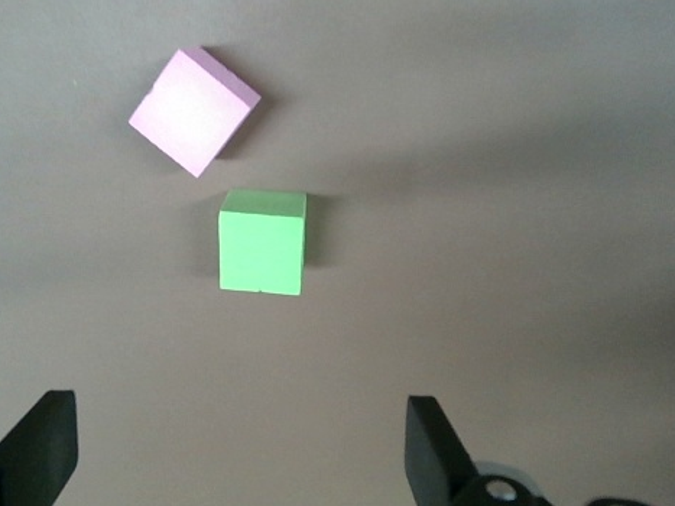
### What's the range from the camera to the green cube?
39.1 cm.

### In its own camera frame, must the tool tip rise or drop to point straight at the green cube?
Up.

